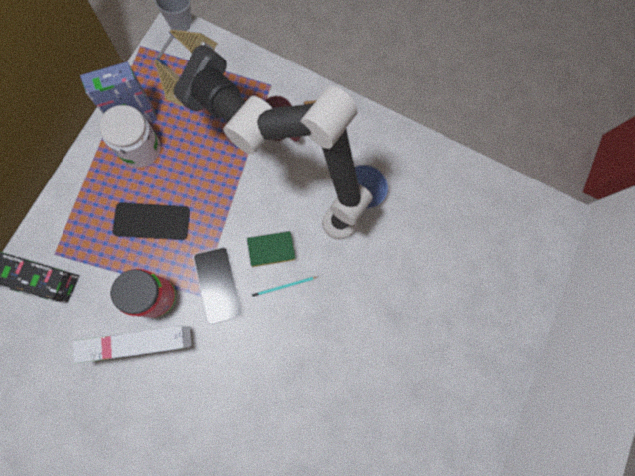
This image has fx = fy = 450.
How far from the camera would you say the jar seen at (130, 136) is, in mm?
Roughly 862 mm.
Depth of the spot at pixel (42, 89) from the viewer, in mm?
Roughly 1237 mm.
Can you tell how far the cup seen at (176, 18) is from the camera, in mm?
Roughly 984 mm.
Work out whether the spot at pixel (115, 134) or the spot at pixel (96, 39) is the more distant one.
The spot at pixel (96, 39).
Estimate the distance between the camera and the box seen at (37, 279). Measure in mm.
Roughly 838 mm.
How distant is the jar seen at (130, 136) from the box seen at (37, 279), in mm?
Roughly 318 mm.
